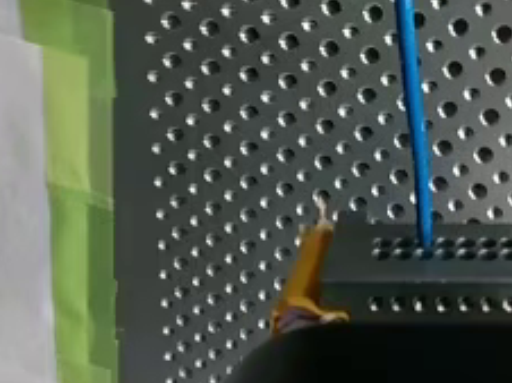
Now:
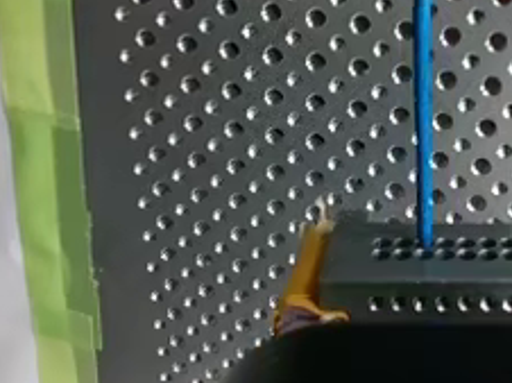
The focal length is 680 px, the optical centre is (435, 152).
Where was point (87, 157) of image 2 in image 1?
[117, 232]
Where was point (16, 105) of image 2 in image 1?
[57, 181]
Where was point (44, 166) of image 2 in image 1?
[78, 238]
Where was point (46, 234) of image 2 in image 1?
[75, 297]
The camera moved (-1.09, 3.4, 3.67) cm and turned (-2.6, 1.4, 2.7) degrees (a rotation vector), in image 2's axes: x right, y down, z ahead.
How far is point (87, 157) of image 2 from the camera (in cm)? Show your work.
Same point in image 1: (117, 232)
Lens distortion: small
Without the rotation = (117, 232) rotated by (2.6, -1.4, -2.7) degrees = (102, 217)
Shift in y = 217 − 157 = 60 px
Pixels from centre = 217 − 152 = 65 px
Depth = (focal length × move down − pixels from centre × move ahead) ÷ shift = (680 × 3.4 − 65 × 3.67) ÷ 60 = (2312 − 238.55) ÷ 60 = 2073.45 ÷ 60 = 34.6 cm
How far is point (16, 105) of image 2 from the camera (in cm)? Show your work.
Same point in image 1: (57, 181)
Lens distortion: small
Without the rotation = (57, 181) rotated by (2.6, -1.4, -2.7) degrees = (37, 169)
Shift in y = 169 − 105 = 64 px
Pixels from centre = 169 − 152 = 17 px
Depth = (focal length × move down − pixels from centre × move ahead) ÷ shift = (680 × 3.4 − 17 × 3.67) ÷ 64 = (2312 − 62.39) ÷ 64 = 2249.61 ÷ 64 = 35.2 cm
